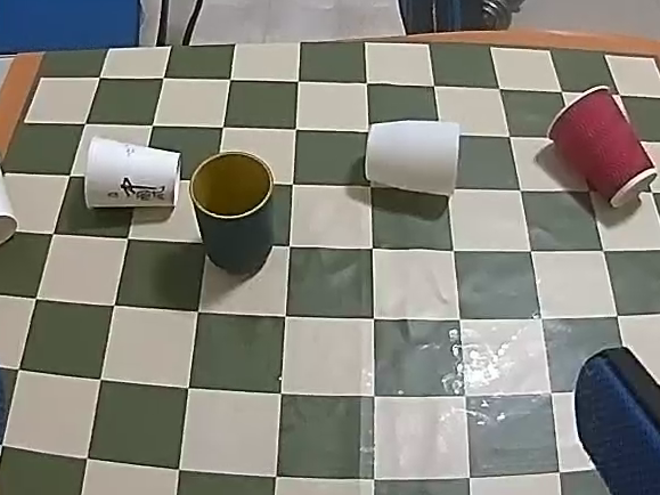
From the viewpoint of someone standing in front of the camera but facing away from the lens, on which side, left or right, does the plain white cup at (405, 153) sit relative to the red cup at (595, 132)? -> Left
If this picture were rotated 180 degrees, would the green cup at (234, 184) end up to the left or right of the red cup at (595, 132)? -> Right
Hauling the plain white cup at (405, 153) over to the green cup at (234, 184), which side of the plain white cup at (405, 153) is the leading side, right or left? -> Left
